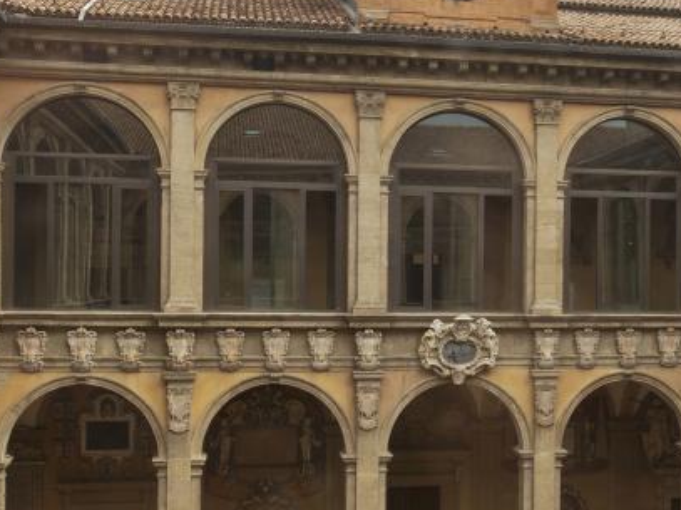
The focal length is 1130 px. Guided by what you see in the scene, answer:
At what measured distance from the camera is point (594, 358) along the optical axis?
20748 millimetres

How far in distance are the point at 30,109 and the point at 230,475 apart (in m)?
9.37

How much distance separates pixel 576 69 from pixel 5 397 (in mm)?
11546

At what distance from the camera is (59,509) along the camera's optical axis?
24707 millimetres

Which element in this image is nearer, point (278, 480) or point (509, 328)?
point (509, 328)

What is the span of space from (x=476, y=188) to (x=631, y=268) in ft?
11.4

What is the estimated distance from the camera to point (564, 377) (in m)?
20.7

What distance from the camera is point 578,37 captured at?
20.6 m

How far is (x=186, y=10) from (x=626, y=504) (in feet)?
48.9

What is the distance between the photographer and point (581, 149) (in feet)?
68.1

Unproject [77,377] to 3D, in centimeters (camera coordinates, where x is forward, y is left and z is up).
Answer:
(1983, 445, -206)

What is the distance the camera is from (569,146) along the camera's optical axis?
2058cm

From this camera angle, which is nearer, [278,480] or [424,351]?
[424,351]

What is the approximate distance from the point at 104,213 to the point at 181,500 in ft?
17.0

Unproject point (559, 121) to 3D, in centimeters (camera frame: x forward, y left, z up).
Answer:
(2047, -406, 248)

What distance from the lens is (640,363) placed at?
21.0 m

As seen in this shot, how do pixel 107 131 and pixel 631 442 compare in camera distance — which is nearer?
pixel 107 131

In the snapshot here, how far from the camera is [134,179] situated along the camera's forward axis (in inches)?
787

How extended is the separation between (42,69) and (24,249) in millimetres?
3141

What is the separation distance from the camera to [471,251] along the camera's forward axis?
20811mm

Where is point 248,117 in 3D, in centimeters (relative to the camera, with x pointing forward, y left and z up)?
(2017, 162, 247)
